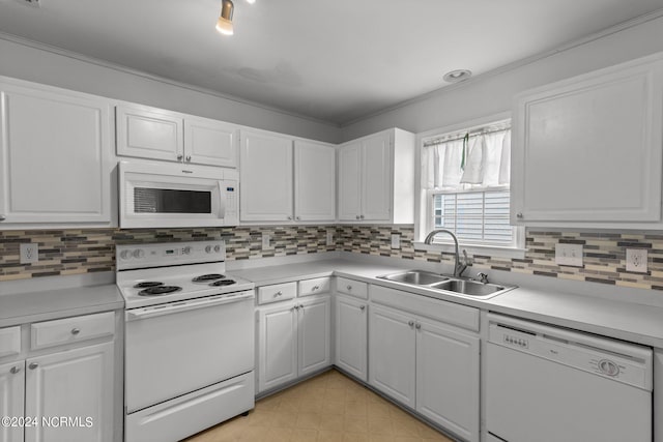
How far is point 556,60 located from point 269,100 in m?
2.27

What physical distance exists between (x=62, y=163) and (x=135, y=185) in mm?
380

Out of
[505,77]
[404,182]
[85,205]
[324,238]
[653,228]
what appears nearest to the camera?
[653,228]

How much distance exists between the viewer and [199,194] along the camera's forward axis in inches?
90.7

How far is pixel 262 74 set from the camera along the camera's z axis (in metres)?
2.42

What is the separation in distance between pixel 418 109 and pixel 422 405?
2.42 meters

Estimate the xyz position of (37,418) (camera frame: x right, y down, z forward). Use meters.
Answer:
(-1.47, 0.99, 1.57)

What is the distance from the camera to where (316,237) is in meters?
3.53

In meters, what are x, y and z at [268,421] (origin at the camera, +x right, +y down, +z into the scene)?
(-0.43, 1.38, 2.16)

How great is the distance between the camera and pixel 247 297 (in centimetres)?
221

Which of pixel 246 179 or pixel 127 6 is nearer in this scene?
pixel 127 6

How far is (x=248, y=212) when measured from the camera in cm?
261

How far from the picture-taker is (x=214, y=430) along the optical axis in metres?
2.07

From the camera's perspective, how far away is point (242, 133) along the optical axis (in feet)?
8.43

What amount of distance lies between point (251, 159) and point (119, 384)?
1755mm

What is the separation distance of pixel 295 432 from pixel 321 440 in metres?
0.19

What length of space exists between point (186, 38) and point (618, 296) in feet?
9.81

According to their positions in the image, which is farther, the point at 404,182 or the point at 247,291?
the point at 404,182

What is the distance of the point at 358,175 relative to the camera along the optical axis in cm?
300

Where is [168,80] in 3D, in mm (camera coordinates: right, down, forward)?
(-1308, -1129, 2512)

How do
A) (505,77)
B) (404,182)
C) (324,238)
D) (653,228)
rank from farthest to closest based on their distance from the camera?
(324,238) > (404,182) > (505,77) > (653,228)

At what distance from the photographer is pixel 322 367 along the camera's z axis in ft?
8.95
